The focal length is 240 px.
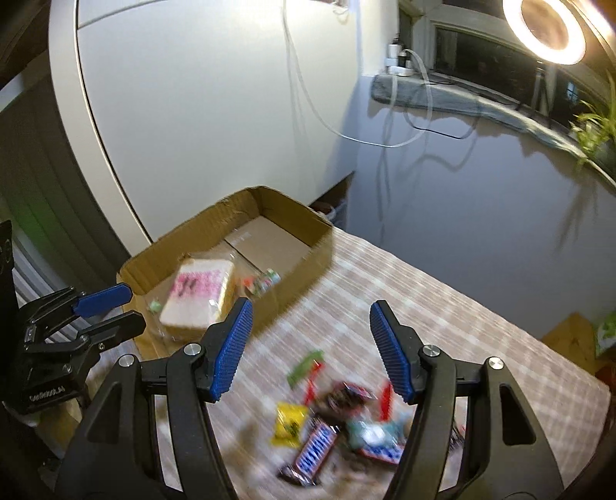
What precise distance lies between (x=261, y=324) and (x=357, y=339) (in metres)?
0.108

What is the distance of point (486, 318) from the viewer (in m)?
0.232

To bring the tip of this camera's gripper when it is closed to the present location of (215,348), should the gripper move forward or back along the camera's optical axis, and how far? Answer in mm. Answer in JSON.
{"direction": "back", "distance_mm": 55}

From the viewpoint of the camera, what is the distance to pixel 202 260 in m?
0.276

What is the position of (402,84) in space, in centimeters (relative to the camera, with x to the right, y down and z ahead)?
(24.1, -40.5, 47.3)

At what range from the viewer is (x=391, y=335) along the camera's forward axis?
0.086 metres

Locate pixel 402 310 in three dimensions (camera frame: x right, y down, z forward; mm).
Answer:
(111, 81, 259)

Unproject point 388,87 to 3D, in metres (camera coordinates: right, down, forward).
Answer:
(0.209, -0.408, 0.498)

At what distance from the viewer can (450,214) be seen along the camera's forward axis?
611mm

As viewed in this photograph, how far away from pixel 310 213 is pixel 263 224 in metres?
0.106

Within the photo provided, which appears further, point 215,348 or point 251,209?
point 251,209

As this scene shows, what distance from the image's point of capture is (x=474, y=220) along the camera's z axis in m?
0.562

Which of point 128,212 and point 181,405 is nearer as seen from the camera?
point 181,405

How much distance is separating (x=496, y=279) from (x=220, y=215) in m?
0.810

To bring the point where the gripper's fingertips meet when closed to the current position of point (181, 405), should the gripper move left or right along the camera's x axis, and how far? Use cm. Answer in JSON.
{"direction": "left", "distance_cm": 3.6}

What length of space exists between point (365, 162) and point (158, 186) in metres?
0.613

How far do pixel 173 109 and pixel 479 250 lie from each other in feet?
2.695

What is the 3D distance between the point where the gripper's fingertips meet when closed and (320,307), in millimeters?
148

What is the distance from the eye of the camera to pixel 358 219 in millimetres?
882

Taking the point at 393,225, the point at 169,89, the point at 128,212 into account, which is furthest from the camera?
the point at 393,225

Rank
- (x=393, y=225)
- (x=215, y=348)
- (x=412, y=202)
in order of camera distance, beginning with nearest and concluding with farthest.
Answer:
1. (x=215, y=348)
2. (x=412, y=202)
3. (x=393, y=225)

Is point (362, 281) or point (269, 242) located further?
point (269, 242)

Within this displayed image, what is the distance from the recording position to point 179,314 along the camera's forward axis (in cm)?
22.6

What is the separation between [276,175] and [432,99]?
0.433 m

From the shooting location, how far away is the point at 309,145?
526 mm

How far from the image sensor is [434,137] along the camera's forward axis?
520 millimetres

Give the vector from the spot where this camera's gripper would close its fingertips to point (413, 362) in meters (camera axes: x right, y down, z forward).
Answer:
(0.034, 0.004, -0.062)
